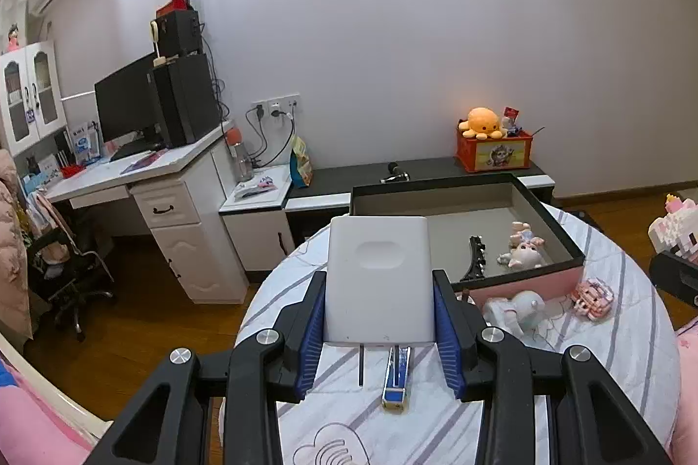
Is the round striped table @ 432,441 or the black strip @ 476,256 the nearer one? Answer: round striped table
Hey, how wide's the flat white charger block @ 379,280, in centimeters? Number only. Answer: 4
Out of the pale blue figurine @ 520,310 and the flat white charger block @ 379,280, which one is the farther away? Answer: pale blue figurine
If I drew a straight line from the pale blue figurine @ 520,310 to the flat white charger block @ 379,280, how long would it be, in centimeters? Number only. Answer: 23
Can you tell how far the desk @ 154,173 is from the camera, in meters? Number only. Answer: 0.88
